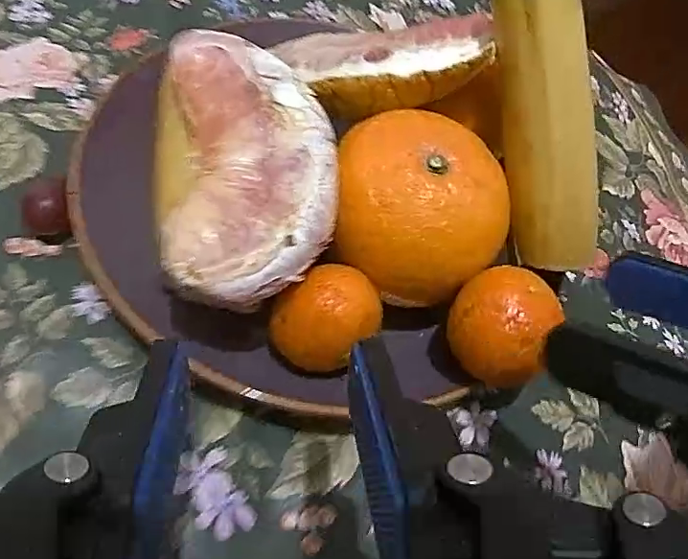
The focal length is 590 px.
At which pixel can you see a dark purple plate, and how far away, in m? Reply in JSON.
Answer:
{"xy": [120, 204], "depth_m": 0.196}

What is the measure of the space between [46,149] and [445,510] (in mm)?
211

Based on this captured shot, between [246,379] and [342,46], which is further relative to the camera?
[342,46]

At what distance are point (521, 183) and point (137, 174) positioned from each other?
138 millimetres

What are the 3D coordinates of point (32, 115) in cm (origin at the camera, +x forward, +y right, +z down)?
(22.2, -13.4, -6.9)

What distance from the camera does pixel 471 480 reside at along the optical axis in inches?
3.17

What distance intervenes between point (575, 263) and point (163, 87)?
16.4 centimetres

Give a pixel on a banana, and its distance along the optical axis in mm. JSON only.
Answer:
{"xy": [546, 128], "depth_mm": 181}

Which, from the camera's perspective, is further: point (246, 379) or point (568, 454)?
point (568, 454)

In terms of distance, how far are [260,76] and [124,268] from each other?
0.077 metres

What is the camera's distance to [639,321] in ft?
0.775

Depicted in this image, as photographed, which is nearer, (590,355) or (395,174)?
(590,355)

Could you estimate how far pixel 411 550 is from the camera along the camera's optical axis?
0.072 meters

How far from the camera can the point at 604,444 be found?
19.7 cm

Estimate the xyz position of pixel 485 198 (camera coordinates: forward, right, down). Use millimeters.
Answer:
(181, 45, -24)

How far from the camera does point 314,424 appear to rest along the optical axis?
184mm

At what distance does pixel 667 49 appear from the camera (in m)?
1.812

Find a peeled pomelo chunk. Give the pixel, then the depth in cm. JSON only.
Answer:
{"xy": [244, 175], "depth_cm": 16.6}

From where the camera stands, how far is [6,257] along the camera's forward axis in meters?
0.179

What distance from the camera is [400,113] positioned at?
0.622ft
